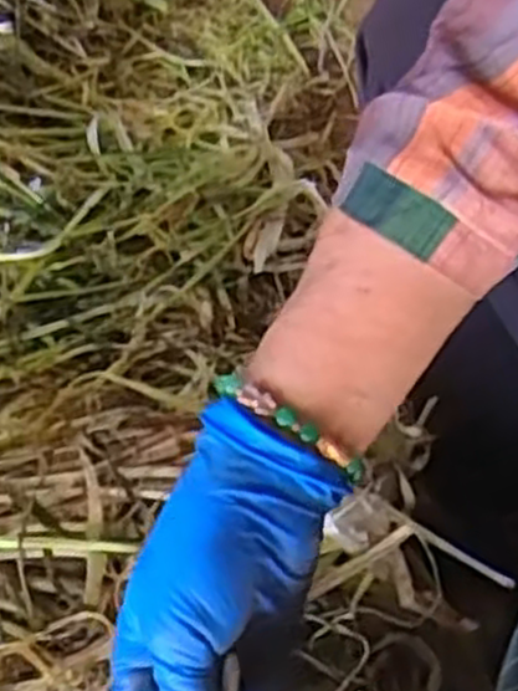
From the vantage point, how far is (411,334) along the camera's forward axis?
37.4 centimetres

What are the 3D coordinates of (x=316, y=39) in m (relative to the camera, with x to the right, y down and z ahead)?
(0.064, -0.346, 1.065)

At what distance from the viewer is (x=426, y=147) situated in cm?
36.4

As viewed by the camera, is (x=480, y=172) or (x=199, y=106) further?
(x=199, y=106)

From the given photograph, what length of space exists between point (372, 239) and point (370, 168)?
0.096 ft

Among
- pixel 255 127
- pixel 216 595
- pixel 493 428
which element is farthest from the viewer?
pixel 255 127

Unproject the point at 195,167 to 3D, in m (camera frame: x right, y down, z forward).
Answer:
(-0.060, -0.169, 0.904)

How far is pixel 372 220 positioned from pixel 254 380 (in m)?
0.077

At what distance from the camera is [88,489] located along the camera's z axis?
49.8 centimetres

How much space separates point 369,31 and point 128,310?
0.324m

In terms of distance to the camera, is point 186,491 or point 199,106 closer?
point 186,491

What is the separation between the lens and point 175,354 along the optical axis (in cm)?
72.1

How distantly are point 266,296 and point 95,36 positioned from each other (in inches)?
16.40

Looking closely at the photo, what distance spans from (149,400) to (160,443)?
0.185 ft

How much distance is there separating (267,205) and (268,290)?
109 mm

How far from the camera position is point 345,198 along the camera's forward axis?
14.99 inches

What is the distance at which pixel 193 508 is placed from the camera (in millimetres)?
351

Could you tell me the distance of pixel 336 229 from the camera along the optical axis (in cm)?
37.5

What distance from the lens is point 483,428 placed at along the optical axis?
0.665 metres

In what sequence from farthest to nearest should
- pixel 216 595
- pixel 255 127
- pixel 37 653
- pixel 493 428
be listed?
pixel 255 127 > pixel 493 428 > pixel 37 653 > pixel 216 595

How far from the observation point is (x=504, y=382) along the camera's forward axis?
26.36 inches

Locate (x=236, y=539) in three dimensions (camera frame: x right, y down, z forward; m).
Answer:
(-0.008, 0.068, 0.344)

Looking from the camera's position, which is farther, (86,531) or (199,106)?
(199,106)
